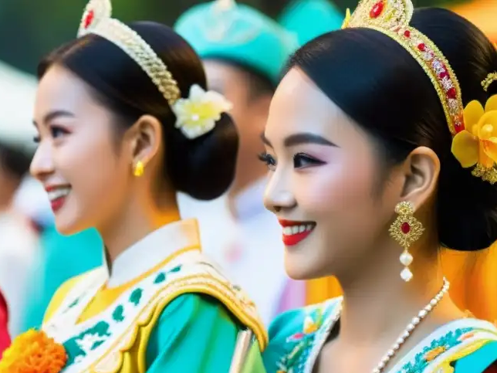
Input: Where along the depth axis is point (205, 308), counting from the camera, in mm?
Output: Around 1689 mm.
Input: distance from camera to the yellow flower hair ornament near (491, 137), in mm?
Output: It's about 1535 mm away.
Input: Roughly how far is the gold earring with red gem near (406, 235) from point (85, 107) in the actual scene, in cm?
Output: Somewhere around 42.2 cm.
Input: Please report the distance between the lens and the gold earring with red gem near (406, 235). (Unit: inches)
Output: 61.5 in.
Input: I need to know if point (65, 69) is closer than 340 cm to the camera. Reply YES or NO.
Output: YES
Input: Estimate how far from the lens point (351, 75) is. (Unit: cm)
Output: 152.5 cm.
